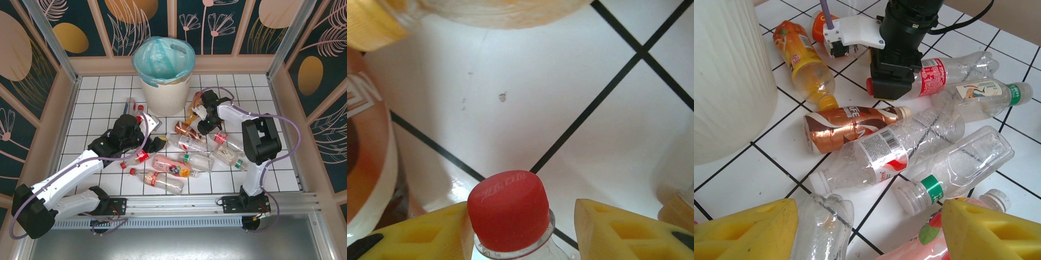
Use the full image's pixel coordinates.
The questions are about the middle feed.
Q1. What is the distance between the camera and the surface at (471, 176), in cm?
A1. 11.4 cm.

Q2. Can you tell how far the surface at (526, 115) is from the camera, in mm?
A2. 106 mm.

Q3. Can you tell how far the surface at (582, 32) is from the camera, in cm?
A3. 9.7 cm.

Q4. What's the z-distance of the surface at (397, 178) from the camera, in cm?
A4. 8.7 cm.

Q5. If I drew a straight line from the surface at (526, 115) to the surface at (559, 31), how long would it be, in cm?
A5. 4.2 cm.

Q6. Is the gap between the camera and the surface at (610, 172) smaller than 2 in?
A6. Nope.

